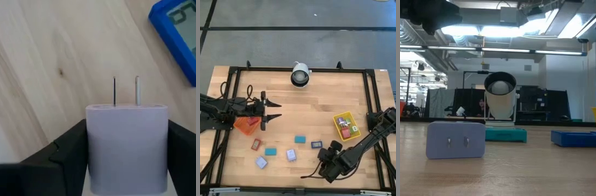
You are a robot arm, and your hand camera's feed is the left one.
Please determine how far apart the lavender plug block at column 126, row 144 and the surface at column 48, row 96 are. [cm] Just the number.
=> 6.8
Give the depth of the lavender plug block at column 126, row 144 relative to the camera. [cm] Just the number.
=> 8.4
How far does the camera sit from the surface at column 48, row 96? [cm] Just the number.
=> 12.7
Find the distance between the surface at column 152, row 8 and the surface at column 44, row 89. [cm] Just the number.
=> 9.1
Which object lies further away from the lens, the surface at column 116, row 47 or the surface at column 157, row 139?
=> surface at column 116, row 47
